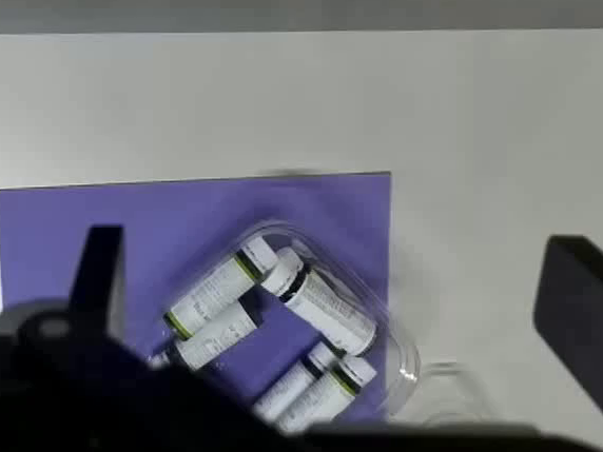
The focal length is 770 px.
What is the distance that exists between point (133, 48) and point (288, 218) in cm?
15.2

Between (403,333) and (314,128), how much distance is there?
0.160 m

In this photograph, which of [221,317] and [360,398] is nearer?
[221,317]

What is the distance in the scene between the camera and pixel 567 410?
0.614 meters

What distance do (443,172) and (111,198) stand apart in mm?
225

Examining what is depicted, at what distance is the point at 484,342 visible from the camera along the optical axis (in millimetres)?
582

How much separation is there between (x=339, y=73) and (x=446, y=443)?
1.400ft

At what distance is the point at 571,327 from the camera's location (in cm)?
15.7

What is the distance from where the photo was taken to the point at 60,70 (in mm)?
462

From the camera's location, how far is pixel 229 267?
0.491 metres

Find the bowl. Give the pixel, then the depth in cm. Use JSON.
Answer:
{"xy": [410, 362], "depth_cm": 56.9}

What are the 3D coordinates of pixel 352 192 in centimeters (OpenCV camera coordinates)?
(3.3, -2.3, 53.0)

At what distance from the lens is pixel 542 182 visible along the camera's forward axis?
0.565 meters

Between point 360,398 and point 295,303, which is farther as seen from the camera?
point 360,398

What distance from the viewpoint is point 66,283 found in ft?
1.621

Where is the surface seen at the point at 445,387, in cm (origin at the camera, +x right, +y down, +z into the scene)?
(10.0, 11.4, 58.2)

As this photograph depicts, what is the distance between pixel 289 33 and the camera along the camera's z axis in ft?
1.623

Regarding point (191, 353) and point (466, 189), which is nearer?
point (191, 353)
